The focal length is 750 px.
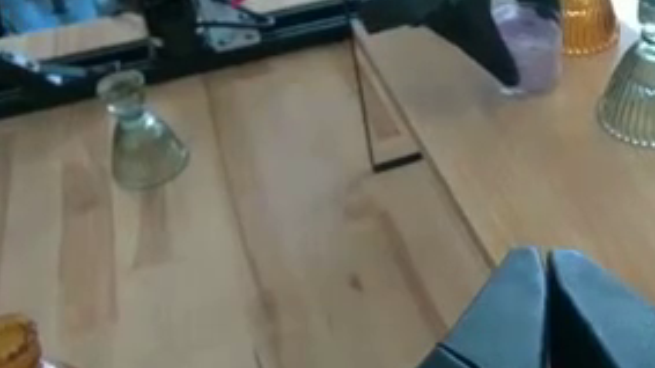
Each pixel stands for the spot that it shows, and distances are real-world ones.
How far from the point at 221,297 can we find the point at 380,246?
12.6 centimetres

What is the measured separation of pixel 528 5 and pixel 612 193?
157 mm

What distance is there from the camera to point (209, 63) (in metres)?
0.838

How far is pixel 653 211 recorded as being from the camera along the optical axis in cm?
38.4

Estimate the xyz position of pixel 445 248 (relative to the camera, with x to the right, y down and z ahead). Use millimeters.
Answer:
(94, 52, 591)

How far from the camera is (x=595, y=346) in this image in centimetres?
7.4

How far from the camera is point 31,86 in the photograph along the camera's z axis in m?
0.806

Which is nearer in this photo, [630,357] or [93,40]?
[630,357]

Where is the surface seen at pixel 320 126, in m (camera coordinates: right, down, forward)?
(-0.004, -0.056, 0.738)

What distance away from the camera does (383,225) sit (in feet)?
2.034

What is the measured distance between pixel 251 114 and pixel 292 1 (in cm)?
21.8

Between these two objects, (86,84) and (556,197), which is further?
(86,84)

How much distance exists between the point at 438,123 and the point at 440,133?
0.011 m

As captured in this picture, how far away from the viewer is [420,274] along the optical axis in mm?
574

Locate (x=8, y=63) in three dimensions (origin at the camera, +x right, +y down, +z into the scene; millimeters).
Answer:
(-296, -115, 784)

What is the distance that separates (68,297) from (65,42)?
0.397m

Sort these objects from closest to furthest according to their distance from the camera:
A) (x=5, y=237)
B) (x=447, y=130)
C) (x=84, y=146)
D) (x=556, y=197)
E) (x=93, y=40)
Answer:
1. (x=556, y=197)
2. (x=447, y=130)
3. (x=5, y=237)
4. (x=84, y=146)
5. (x=93, y=40)

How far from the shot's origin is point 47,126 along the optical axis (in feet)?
2.624

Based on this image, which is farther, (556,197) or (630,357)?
(556,197)

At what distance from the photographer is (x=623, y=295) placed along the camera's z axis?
8.2 cm

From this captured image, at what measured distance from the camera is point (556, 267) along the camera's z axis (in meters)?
0.094

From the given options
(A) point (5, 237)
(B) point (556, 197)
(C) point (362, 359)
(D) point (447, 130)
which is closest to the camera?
(B) point (556, 197)

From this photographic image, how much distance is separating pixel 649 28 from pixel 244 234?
36.6 centimetres
